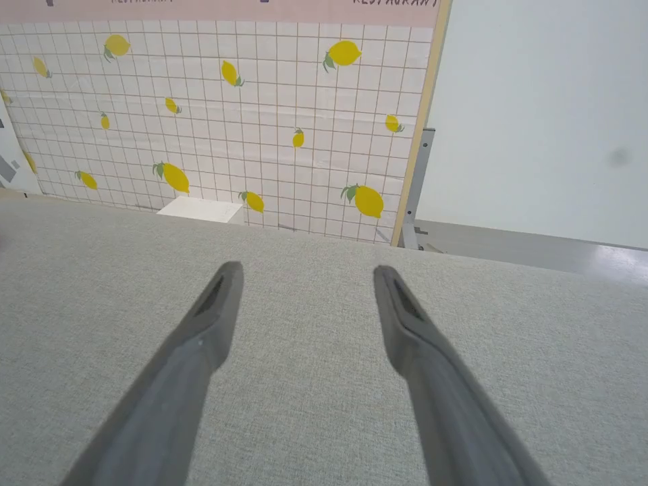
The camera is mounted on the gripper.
**Work out whether the spot at pixel 547,118 or the spot at pixel 1,408 is the more distant one. Reply in plain English.**
It would be the spot at pixel 547,118.

**Work out whether the spot at pixel 516,176 or the spot at pixel 250,122 is the more distant one. Reply in plain English.**
It would be the spot at pixel 516,176.

**Work out whether the spot at pixel 70,316 or the spot at pixel 59,109 is the more distant one. Reply in plain English.**
It would be the spot at pixel 59,109.

**In this photo, does the spot at pixel 3,30 lie less than 0.39 m from the point the shot was taken from? True or false?**
False

**The spot at pixel 59,109 to the spot at pixel 1,408, how far? Reply in plain English.**
I'd say 1.052 m.

**Say how far the spot at pixel 547,118 is from the spot at pixel 516,176. Reply in plain English.**
The distance is about 0.169 m.

